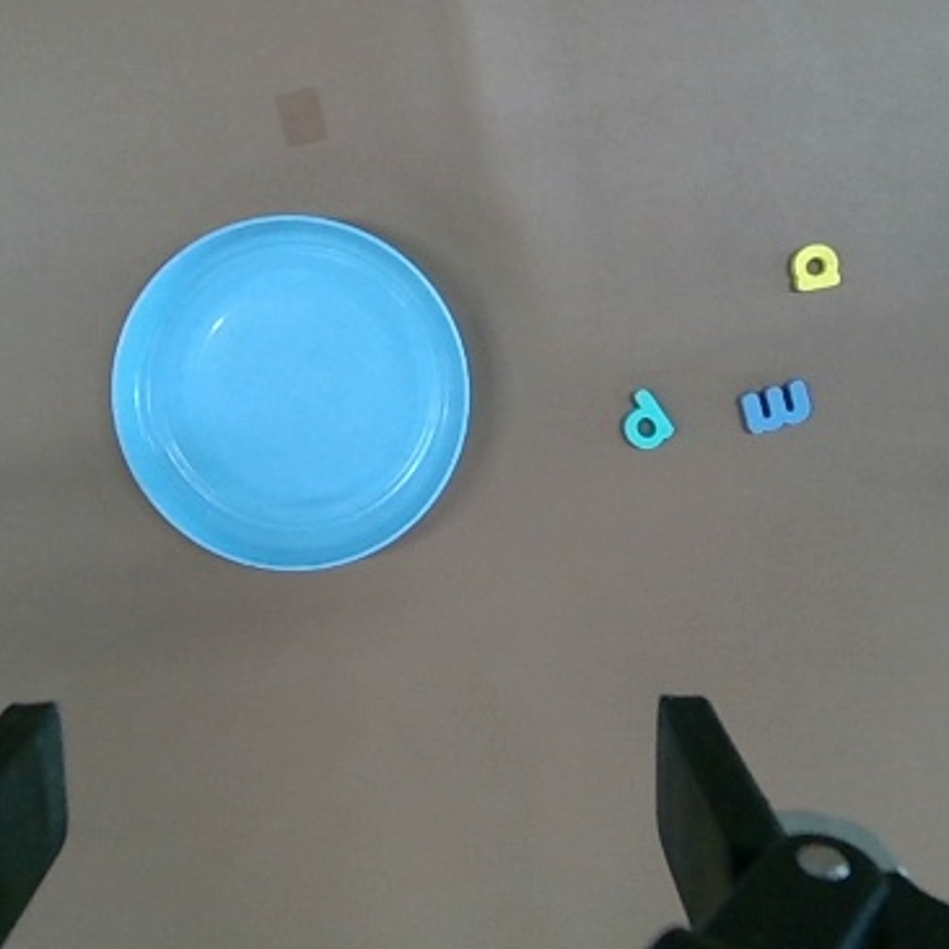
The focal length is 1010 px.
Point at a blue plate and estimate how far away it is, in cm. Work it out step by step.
Location: (294, 387)
Edges: (110, 392), (470, 392)
Size in the image = 470 - 110 = 360 px
Actual size: about 19.9 cm
Distance = focal length * actual size / size in the image = 1010 * 19.9 / 360 = 55.8 cm
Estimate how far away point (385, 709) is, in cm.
59.4
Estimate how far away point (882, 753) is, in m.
0.593
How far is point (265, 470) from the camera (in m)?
0.577
